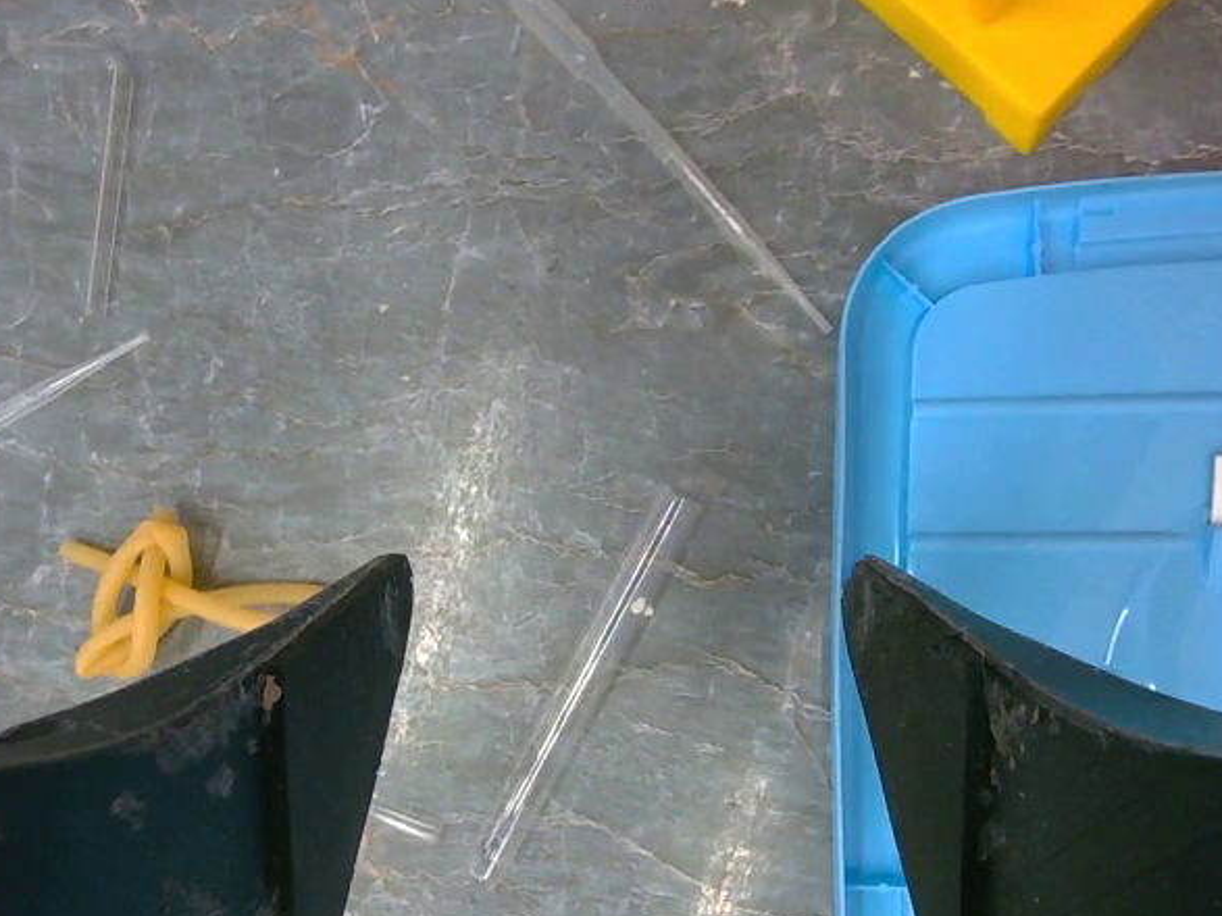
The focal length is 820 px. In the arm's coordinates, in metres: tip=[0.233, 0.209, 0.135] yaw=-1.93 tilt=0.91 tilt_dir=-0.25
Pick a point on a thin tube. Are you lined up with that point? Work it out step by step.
Thin tube: at (635, 590)
Spot straight below the gripper: (681, 537)
Error right in the image ≈ -0.016 m
Error up in the image ≈ -0.018 m
Image right, in the arm's axes = (cos(yaw), sin(yaw)) = (cos(-1.93), sin(-1.93)) = (-0.352, -0.936)
Image up, in the arm's axes = (-sin(yaw), cos(yaw)) = (0.936, -0.352)
Move = error right × image right + error up × image up = -0.016 × (-0.352, -0.936) + (-0.018) × (0.936, -0.352) = (-0.011, 0.021) m
Target = tip + move = (0.233, 0.209) + (-0.011, 0.021) = (0.222, 0.230) m
Length of the move = √((-0.011)² + 0.021²) = 0.024 m
Lined up (within 0.02 m)? 0.024 ≥ 0.02, so no
